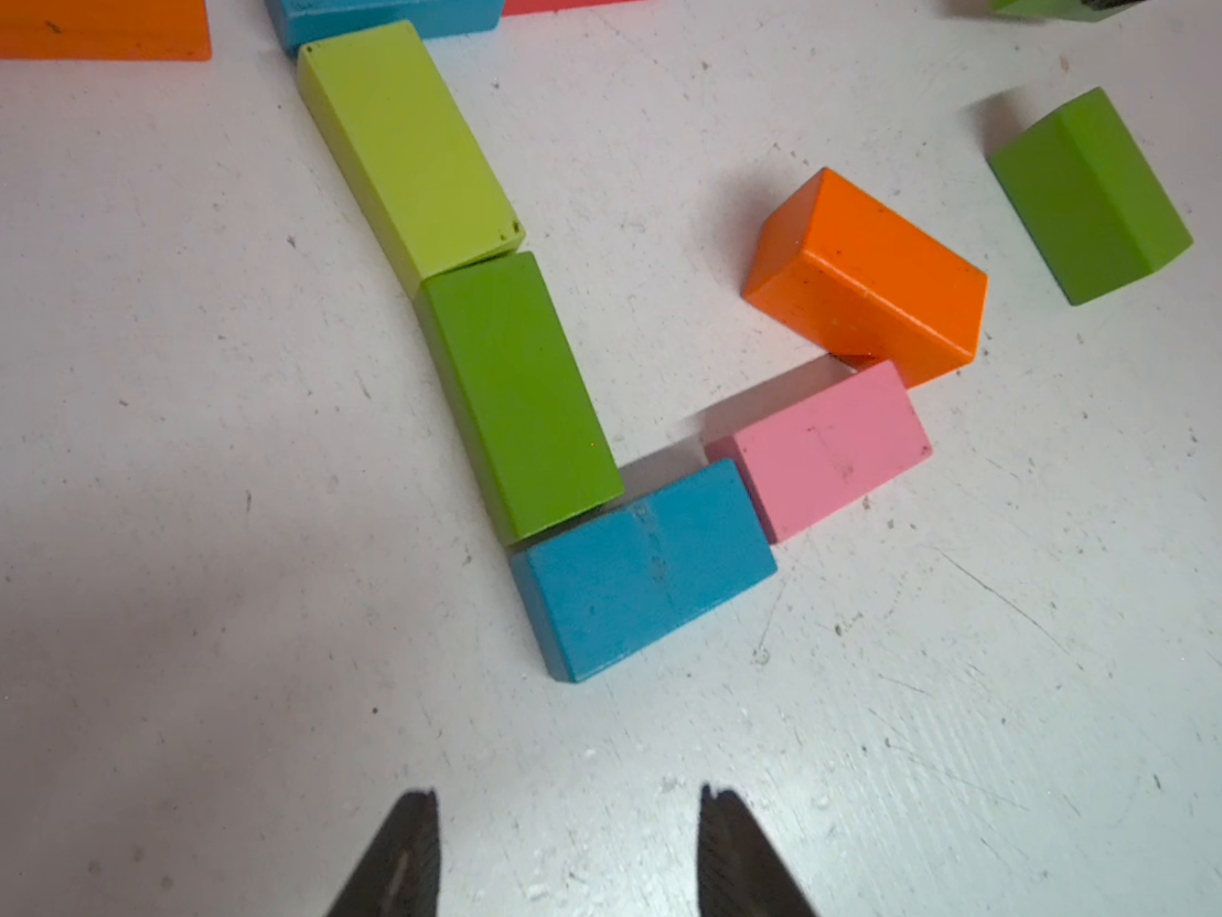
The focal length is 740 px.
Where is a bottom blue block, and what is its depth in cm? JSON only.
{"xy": [629, 575], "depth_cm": 16.8}
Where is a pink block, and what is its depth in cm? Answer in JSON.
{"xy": [842, 441], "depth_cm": 19.7}
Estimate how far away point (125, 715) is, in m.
0.141
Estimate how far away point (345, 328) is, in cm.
17.5
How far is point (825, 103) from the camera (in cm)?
24.8
